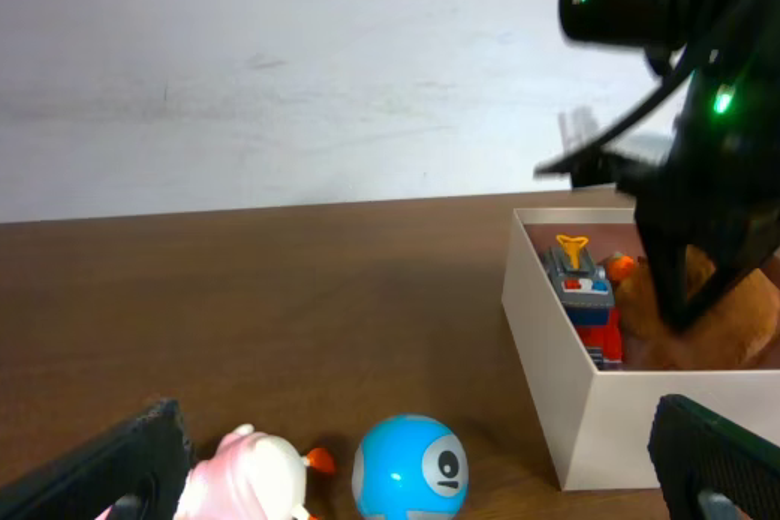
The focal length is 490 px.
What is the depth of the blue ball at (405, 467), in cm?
23.8
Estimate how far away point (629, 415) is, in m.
0.237
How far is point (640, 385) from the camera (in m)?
0.225
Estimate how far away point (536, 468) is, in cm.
28.9
